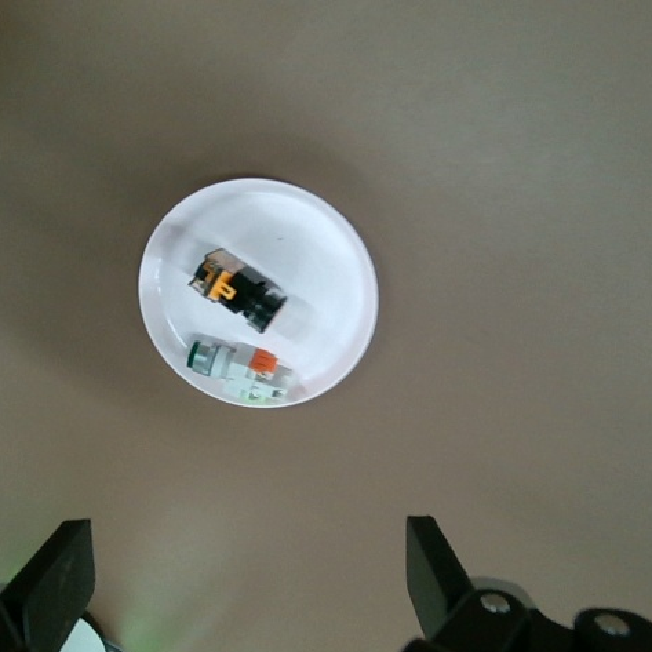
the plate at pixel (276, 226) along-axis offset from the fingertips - 9.9 inches
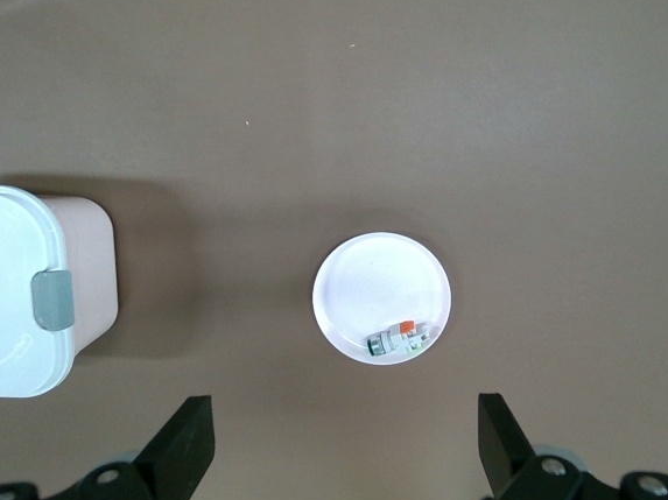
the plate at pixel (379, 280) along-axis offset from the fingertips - 17.6 inches
